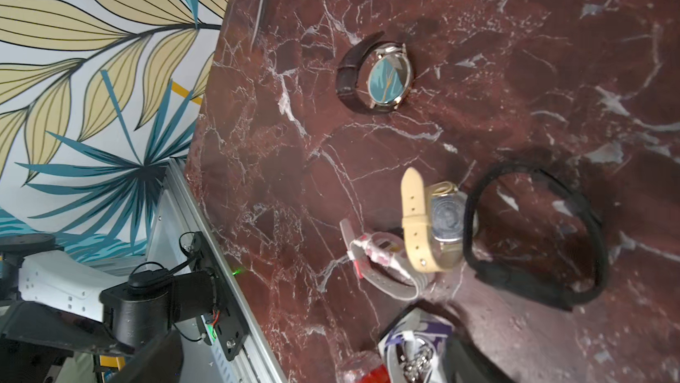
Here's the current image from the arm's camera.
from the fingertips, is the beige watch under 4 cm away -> Nope
